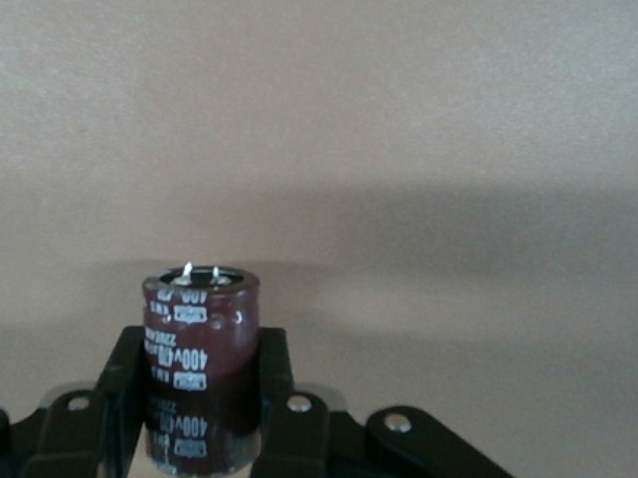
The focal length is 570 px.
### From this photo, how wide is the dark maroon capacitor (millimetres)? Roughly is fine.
About 26 mm.

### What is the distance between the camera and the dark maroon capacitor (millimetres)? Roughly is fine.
The depth is 129 mm.

